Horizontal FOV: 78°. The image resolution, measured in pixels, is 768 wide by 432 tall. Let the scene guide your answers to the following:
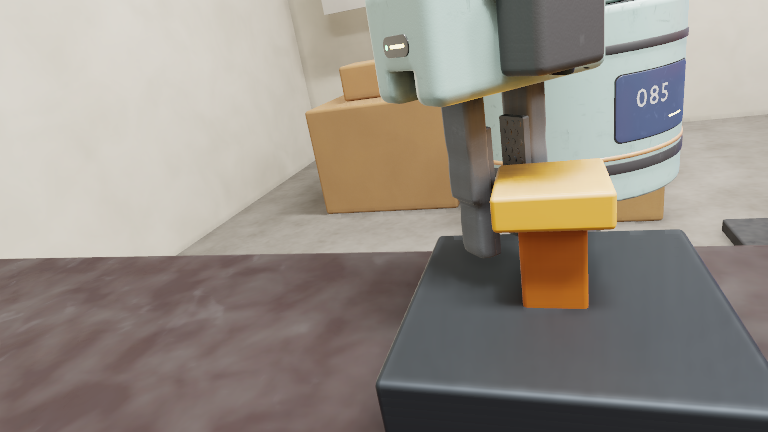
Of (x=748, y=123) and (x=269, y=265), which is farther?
(x=748, y=123)

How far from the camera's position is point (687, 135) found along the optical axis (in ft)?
11.530

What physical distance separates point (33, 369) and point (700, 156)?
3603 mm

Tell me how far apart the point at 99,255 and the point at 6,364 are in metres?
2.475

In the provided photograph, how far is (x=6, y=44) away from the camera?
207.6 centimetres

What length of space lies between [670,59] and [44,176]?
99.52 inches

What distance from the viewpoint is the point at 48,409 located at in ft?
0.866

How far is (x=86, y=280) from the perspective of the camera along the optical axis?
43.2 cm

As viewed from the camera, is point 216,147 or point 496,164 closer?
point 496,164

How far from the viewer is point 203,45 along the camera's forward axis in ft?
10.789

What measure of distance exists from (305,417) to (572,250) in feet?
0.475

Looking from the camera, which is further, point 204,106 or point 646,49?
point 204,106

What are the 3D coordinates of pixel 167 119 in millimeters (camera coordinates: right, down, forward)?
(-1352, -603, 2945)

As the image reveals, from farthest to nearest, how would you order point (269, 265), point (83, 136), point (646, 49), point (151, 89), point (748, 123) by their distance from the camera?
point (748, 123) > point (151, 89) > point (83, 136) > point (646, 49) > point (269, 265)

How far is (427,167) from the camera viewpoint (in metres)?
2.857

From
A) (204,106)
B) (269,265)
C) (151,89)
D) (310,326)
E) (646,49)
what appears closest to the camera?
(310,326)

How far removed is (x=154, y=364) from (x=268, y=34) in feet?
13.876

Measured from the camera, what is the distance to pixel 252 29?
3857 millimetres

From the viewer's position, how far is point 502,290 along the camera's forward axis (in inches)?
8.55

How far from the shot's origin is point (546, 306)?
198 mm

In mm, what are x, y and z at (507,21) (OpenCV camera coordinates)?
(43, -67, 163)

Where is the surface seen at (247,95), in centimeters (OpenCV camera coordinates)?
(-108.7, -95.9, 375.3)

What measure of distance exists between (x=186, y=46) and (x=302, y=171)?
1594mm
